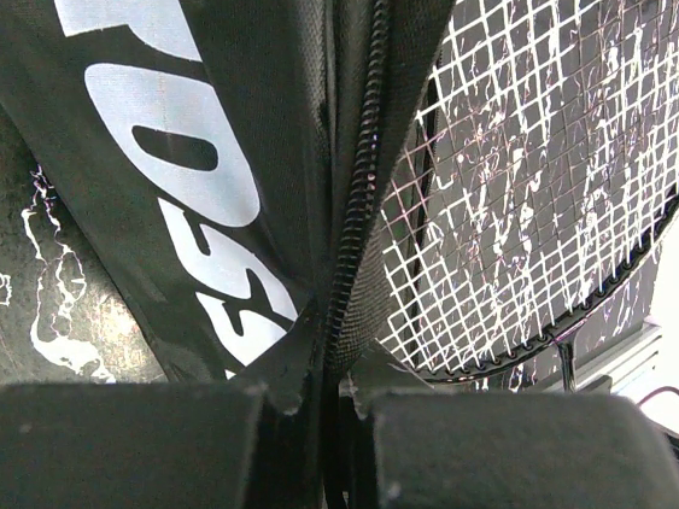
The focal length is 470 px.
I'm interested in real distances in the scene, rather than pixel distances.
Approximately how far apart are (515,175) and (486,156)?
49 mm

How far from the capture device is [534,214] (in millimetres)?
452

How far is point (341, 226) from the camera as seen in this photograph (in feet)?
0.293

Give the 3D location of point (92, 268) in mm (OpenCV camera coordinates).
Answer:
(-115, 6, 216)

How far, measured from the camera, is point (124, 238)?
0.215 m

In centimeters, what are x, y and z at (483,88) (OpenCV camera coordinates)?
(11.2, -13.0, 36.3)

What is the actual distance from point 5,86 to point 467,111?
0.961ft

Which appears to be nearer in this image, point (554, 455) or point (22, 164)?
point (554, 455)

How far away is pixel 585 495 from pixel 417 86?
6.5 centimetres

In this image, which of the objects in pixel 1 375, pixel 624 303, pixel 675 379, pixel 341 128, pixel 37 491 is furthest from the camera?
pixel 675 379

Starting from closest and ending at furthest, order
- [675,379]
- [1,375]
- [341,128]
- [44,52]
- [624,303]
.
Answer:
[341,128] → [44,52] → [1,375] → [624,303] → [675,379]

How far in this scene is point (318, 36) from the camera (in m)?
0.084

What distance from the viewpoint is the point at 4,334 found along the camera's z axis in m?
0.200

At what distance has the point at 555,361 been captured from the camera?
0.558m

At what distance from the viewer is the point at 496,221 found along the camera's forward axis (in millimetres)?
411

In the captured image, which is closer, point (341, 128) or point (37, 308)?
point (341, 128)

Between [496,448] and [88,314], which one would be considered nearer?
[496,448]

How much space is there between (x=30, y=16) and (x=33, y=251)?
0.094 m

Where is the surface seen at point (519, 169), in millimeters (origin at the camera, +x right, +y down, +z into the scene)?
(161, -76, 419)

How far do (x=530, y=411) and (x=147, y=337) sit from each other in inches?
9.34

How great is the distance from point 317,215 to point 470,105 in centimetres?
30.5

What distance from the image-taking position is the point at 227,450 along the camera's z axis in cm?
3.1

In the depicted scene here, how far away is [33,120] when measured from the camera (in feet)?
0.615
